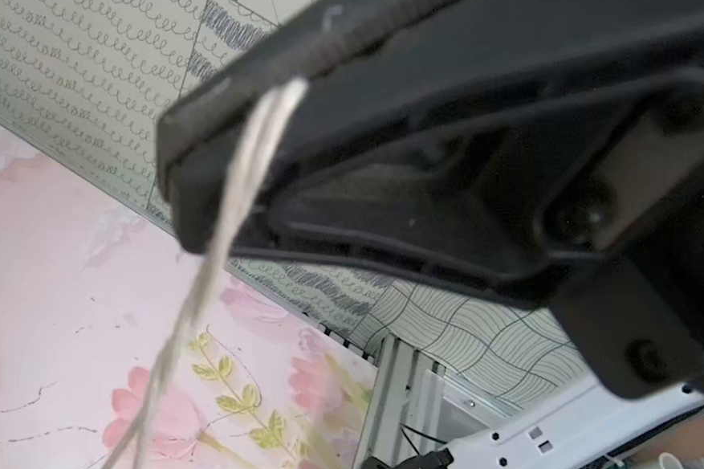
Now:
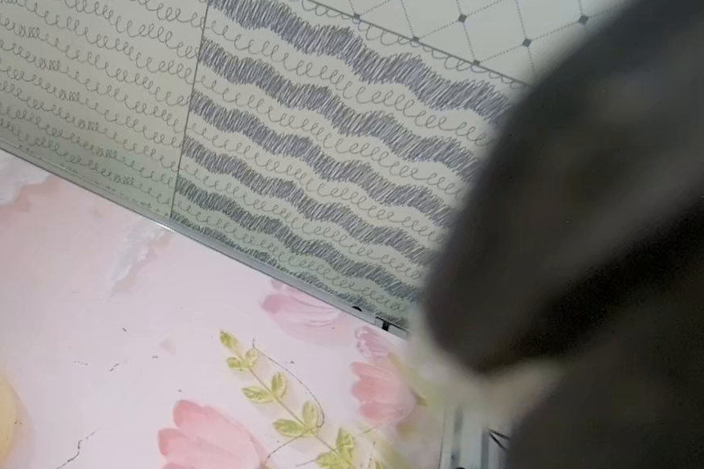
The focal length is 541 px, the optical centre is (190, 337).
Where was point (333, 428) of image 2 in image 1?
[268, 409]
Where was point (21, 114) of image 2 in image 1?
[18, 93]
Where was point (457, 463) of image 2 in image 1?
[371, 453]
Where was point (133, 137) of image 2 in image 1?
[121, 130]
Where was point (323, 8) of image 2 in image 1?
hidden
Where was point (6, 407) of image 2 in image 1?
out of view
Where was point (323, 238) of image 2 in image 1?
hidden
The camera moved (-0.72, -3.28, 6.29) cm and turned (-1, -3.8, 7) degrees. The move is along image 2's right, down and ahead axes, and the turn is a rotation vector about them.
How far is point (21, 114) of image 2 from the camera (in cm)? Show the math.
In image 1: (18, 93)
Lens distortion: small, but non-square pixels can throw off triangulation
Estimated depth ≈ 76.0 cm
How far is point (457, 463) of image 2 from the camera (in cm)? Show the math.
In image 1: (371, 453)
Lens distortion: small, but non-square pixels can throw off triangulation
Estimated depth ≈ 54.7 cm
